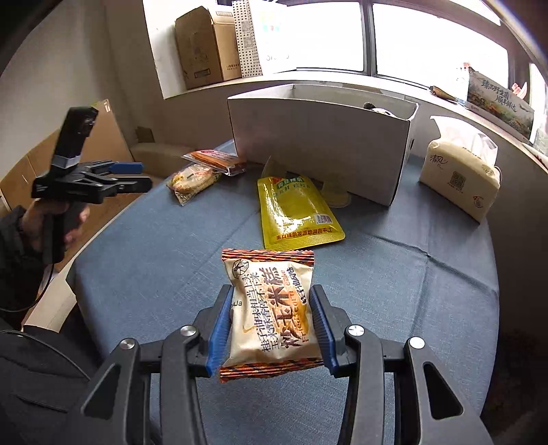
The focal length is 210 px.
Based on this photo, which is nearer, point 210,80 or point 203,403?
point 203,403

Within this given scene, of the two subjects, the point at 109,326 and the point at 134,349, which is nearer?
the point at 134,349

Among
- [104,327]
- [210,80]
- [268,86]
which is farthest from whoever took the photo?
[210,80]

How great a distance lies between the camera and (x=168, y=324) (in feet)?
0.57

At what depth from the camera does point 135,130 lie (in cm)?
102.9

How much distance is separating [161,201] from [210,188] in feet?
0.30

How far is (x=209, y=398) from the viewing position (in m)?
0.13

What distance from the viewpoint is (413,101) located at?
0.947 feet

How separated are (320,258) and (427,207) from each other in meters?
0.19

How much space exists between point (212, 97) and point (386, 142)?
620 mm

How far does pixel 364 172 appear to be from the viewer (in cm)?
24.3

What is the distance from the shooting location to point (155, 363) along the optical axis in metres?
0.06

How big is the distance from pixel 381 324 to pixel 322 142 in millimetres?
228

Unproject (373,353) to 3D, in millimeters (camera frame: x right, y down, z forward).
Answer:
(38, 42, 61)

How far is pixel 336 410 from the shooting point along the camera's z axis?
0.364 feet

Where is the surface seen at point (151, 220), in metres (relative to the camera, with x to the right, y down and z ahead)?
(-0.184, -0.026, 0.290)

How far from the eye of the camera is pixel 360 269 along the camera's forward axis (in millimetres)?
194

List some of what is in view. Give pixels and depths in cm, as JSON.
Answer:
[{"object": "blue cloth", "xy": [411, 274], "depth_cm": 18.0}, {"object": "grey box", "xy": [319, 144], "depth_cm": 26.1}, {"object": "corn cake packet", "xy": [271, 308], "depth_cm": 10.7}]
